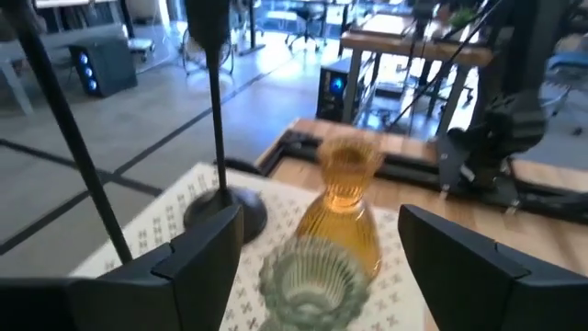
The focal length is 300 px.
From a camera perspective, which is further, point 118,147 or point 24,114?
point 24,114

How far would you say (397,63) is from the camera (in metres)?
3.503

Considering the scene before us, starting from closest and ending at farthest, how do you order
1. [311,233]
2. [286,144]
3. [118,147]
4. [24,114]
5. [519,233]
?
[311,233]
[519,233]
[286,144]
[118,147]
[24,114]

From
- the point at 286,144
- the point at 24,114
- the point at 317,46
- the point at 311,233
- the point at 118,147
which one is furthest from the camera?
the point at 317,46

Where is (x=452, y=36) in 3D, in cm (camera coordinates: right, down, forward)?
(88.3, -74.6, 166.1)

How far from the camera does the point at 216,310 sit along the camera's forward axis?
0.082 meters

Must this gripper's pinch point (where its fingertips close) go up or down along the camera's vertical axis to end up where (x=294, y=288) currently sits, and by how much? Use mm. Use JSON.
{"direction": "down", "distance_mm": 24}

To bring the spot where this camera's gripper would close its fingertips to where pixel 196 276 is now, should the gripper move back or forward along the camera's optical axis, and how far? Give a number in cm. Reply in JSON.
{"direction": "back", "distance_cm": 4.1}

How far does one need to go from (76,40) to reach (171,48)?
1.658 meters

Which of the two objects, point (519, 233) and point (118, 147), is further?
point (118, 147)

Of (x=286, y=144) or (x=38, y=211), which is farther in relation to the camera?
(x=38, y=211)

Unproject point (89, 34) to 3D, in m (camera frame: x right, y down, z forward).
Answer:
(-2.243, -1.458, 3.197)

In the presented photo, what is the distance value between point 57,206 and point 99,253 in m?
1.979

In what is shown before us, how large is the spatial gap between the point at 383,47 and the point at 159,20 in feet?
15.280

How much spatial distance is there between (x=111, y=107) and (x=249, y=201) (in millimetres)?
3313

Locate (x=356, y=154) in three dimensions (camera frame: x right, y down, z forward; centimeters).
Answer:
(3.8, -0.9, 18.6)

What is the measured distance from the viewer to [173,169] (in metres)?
2.102

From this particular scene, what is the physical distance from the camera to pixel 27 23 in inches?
3.80

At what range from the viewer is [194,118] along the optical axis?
9.140 feet

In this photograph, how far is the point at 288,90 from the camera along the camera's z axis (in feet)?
11.329

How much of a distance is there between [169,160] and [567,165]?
3032 mm

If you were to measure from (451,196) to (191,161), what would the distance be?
1.952 m

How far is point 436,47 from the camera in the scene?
1.594 metres

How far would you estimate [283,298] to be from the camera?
0.103m

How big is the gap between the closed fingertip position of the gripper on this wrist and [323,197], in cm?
9.7

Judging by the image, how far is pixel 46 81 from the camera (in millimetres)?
109

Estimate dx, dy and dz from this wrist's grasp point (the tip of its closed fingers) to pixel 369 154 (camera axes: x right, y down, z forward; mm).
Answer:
(36, -28, 75)
